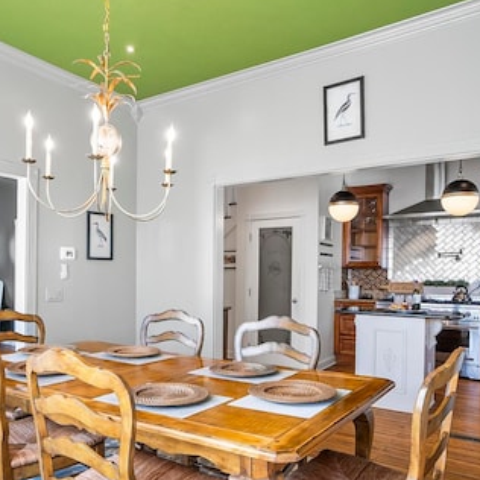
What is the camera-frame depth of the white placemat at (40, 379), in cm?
210.9
